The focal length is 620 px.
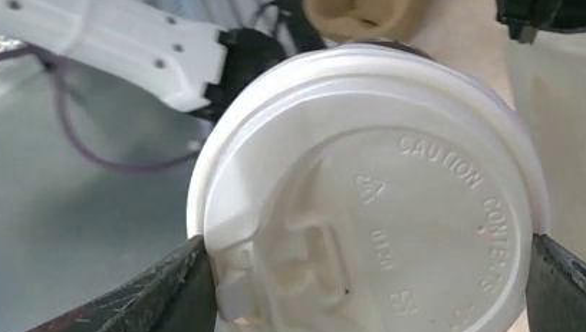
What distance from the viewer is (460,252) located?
13.8 centimetres

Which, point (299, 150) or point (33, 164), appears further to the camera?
point (33, 164)

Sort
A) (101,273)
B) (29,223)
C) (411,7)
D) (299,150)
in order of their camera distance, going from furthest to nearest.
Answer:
(29,223) > (101,273) > (411,7) > (299,150)

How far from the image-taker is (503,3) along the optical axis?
0.239m

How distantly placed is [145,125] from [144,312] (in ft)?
2.147

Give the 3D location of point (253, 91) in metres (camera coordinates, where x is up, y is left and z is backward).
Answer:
(0.016, 0.008, -0.138)

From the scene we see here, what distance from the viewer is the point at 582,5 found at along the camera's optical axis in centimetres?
25.5

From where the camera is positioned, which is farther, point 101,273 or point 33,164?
point 33,164

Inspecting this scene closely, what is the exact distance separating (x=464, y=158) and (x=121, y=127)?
0.664m

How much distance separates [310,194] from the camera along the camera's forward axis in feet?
0.456

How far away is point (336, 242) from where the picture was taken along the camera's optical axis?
141mm

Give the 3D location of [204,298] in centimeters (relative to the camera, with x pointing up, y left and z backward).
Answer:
(-2.7, 1.7, -13.1)

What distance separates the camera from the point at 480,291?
13.9cm

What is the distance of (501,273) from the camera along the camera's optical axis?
0.452ft

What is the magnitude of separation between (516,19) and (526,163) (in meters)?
0.126

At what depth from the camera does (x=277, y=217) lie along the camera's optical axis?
14.0cm

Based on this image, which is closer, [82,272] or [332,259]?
[332,259]

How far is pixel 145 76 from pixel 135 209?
254mm

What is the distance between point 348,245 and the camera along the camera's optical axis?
141 mm

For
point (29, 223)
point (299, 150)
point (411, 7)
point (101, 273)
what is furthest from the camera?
point (29, 223)

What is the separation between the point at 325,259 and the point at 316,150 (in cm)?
2.6

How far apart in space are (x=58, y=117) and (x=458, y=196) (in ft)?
2.450

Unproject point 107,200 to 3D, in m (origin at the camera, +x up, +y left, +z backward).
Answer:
(-0.038, 0.203, -0.734)
